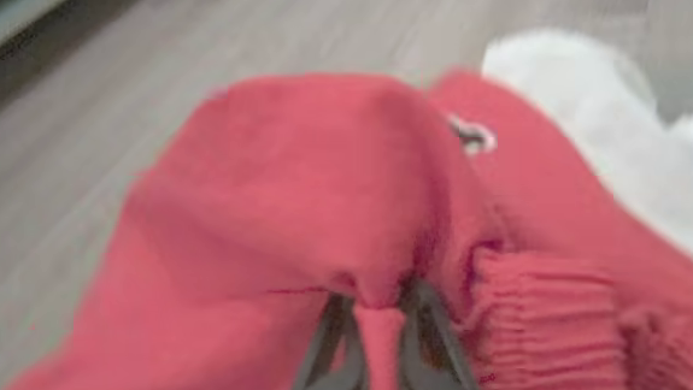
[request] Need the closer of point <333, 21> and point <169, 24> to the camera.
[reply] Point <333, 21>
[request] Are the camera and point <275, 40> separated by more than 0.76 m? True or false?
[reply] True
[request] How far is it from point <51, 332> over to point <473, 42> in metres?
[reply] Approximately 0.87 m
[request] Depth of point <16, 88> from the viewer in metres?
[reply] Approximately 1.71 m
